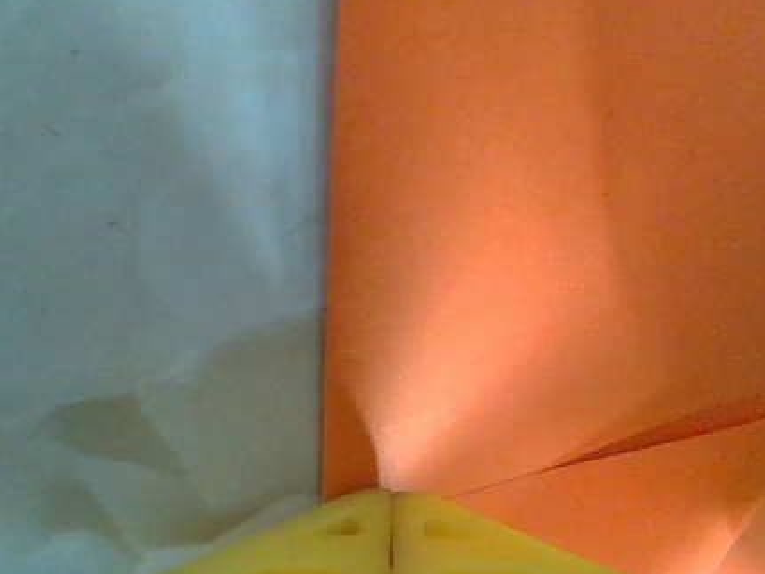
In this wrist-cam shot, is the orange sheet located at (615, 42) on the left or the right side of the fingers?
Right
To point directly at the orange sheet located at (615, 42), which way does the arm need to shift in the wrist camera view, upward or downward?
Up
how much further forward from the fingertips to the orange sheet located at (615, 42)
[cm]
2.6 centimeters
